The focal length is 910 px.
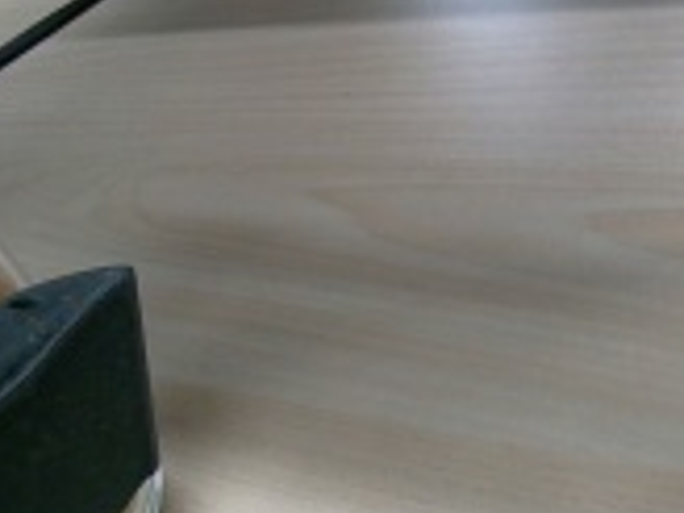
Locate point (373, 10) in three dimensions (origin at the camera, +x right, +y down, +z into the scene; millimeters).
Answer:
(10, -76, 279)

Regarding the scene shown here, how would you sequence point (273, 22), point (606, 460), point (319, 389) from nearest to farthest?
1. point (606, 460)
2. point (319, 389)
3. point (273, 22)

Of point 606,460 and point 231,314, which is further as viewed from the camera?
point 231,314

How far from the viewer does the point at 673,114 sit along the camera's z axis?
0.595ft

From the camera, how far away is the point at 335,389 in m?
0.152

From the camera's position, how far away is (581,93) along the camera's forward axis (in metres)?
0.200

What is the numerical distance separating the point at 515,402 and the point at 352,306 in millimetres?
42

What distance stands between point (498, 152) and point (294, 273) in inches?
2.00

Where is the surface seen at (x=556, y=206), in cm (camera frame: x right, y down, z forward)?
(4.2, -1.0, 17.1)

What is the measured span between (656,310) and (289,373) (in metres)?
0.063

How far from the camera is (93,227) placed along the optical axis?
0.227 meters

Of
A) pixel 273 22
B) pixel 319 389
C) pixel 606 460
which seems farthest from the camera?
pixel 273 22

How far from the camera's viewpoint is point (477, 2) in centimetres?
25.9

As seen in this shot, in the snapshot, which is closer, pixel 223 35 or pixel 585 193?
pixel 585 193

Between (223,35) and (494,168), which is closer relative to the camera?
(494,168)

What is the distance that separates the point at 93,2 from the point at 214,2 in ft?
0.225

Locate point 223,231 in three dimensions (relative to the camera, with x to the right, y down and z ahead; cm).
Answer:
(-2.5, -0.6, 20.5)

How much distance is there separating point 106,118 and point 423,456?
0.178m

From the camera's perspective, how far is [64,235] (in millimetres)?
229

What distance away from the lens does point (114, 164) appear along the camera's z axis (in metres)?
0.251

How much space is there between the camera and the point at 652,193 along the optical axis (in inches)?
6.43

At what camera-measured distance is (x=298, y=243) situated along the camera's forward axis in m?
0.191

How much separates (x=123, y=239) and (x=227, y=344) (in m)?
0.055
